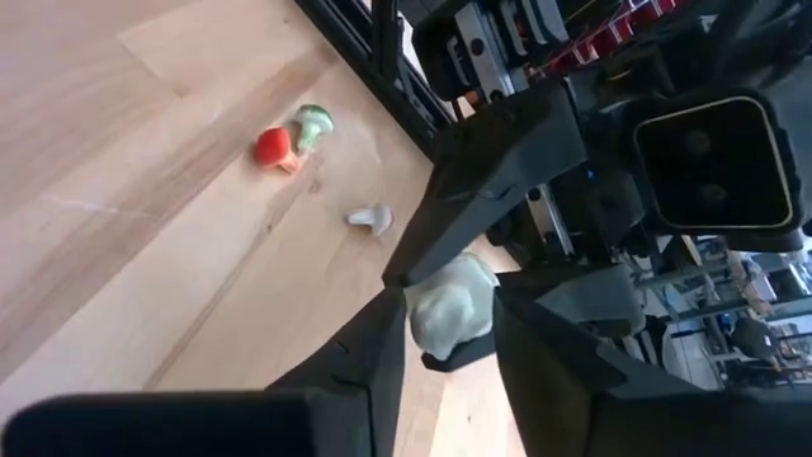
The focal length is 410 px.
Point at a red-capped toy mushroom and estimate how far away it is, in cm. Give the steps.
Pixel: (274, 154)
Opposite edges: (256, 161), (291, 147)
Apparent span = √((291 − 256)² + (161 − 147)²) = 38 px
Actual span ≈ 2.5 cm
Depth = focal length × actual span ÷ apparent span = 410 × 2.5 ÷ 38 = 27.0 cm
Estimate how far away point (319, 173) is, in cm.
32.0
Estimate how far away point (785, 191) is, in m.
0.123
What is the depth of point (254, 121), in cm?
29.0
